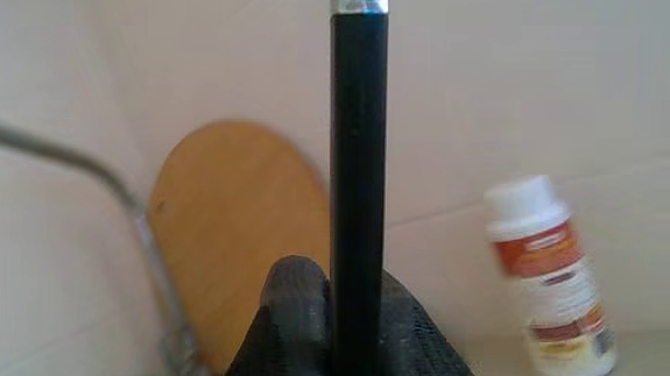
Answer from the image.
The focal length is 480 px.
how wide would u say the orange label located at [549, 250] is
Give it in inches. ~1.0 in
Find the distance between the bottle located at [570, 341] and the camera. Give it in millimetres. ~298 mm
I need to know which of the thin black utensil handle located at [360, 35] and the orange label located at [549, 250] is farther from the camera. The orange label
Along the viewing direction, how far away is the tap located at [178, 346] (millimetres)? ~523 mm
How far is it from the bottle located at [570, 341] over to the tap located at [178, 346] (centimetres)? ~38.3 cm
